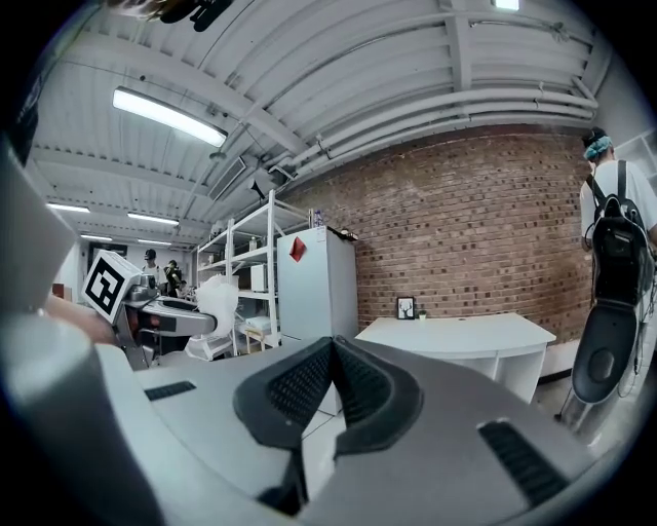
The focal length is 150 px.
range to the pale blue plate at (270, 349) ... no pale blue plate visible
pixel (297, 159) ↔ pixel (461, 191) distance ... 1.7m
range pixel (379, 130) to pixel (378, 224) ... 1.0m
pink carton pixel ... pink carton not visible
